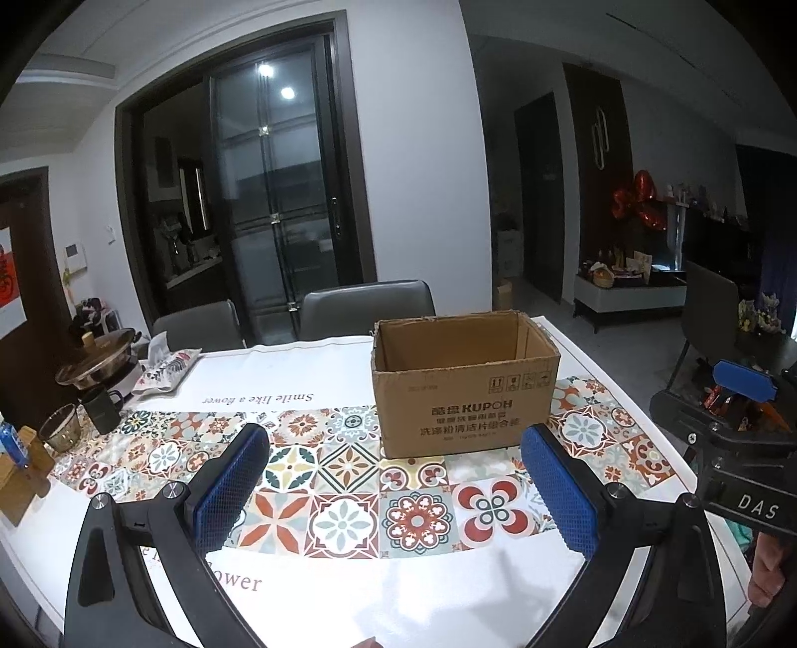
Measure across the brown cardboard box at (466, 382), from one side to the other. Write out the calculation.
True size ≈ 20.3 cm
Edge pixels: (462, 315), (471, 452)
Apparent size = √((471 - 462)² + (452 - 315)²) = 137 px
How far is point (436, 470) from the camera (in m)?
0.384
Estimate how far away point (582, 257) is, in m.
2.191
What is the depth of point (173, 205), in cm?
217.5
